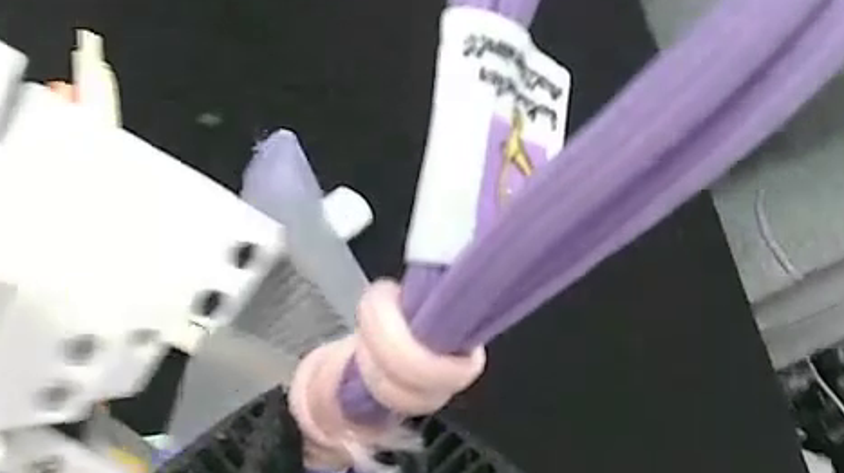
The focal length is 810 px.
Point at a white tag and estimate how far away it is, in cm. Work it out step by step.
Location: (497, 123)
Endpoints: (479, 230), (511, 23)
Span in the image = √((511 − 479)² + (230 − 23)²) = 209 px
Physical span ≈ 2.8 cm
Depth = focal length × physical span ÷ span in the image = 810 × 2.8 ÷ 209 = 10.9 cm
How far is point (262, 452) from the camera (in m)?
0.116
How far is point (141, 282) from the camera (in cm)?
14.9
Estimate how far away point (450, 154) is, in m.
0.105
